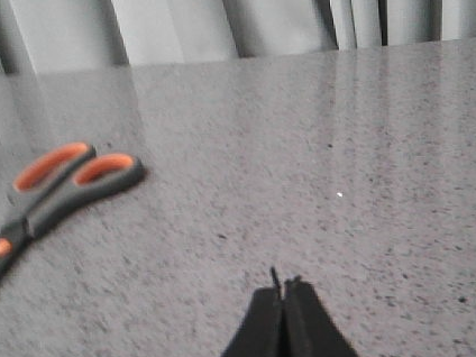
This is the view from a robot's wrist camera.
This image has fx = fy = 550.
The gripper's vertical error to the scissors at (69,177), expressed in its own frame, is 5.8 cm down.
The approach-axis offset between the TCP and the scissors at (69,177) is 24.5 cm.
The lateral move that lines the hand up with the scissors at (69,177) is 14.1 cm left.
